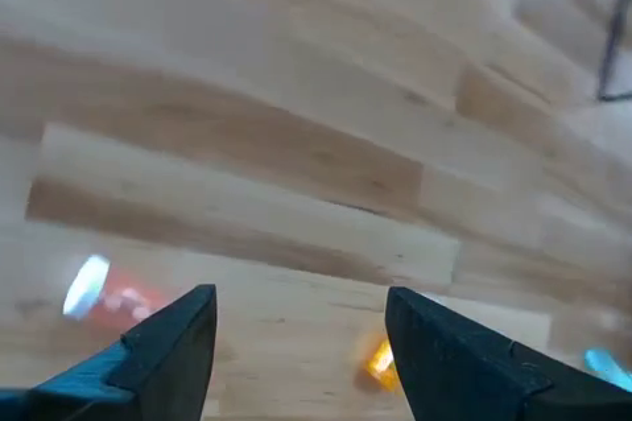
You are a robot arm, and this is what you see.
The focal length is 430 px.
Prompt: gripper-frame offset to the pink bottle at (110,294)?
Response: left: 8.8 cm, down: 4.4 cm, forward: 8.7 cm

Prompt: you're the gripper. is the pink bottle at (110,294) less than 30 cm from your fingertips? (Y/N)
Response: Y

